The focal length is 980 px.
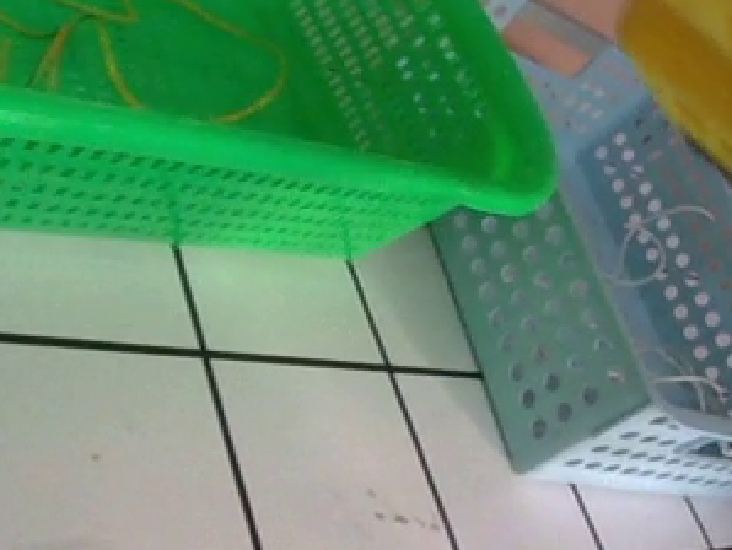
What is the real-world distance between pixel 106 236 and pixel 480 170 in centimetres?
16.8

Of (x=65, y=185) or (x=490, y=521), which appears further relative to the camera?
(x=490, y=521)

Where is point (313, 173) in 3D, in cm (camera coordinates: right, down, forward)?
(-1.7, -3.3, 31.2)

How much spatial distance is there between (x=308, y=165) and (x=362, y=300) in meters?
0.15

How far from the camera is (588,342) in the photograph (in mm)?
427

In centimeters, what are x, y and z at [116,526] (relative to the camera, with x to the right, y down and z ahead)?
(-7.9, 7.9, 30.0)

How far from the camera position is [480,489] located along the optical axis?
42.9 centimetres

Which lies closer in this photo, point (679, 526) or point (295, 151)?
point (295, 151)

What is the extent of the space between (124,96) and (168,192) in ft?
0.34

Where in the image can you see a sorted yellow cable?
(99, 15)

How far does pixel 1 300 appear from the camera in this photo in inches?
12.61

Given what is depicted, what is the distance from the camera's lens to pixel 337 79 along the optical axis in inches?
20.06

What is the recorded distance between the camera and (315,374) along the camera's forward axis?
15.86 inches

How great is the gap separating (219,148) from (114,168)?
41 millimetres

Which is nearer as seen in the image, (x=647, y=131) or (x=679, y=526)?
(x=679, y=526)

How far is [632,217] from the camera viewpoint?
2.166ft

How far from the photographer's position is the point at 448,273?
50.9 cm

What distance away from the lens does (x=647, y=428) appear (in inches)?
16.53
